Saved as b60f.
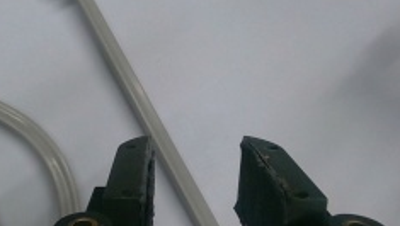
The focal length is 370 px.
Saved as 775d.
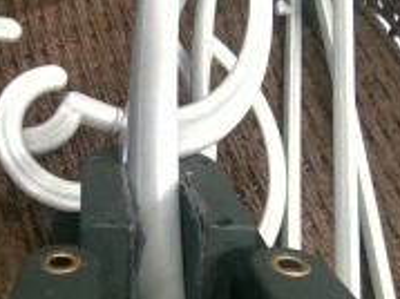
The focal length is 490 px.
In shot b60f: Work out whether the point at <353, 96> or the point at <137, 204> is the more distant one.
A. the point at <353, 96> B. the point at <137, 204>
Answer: A
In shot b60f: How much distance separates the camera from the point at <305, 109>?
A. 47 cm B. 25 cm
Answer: B
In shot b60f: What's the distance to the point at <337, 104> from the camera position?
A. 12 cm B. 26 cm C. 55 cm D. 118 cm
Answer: B
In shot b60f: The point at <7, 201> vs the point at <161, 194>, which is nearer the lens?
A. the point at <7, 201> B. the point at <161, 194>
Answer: A
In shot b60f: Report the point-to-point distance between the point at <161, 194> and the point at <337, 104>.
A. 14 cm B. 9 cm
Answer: A
